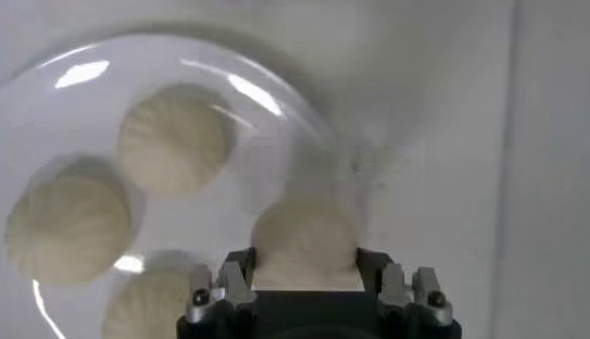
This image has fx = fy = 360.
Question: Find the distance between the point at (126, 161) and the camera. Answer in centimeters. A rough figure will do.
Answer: 30 cm.

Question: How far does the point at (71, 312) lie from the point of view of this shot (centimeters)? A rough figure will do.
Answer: 29 cm.

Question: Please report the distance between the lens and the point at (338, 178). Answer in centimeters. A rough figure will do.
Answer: 34 cm.

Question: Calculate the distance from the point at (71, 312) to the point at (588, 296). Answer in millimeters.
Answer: 525 mm.

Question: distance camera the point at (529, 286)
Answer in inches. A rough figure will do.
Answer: 15 in.

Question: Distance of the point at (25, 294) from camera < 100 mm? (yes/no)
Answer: No.

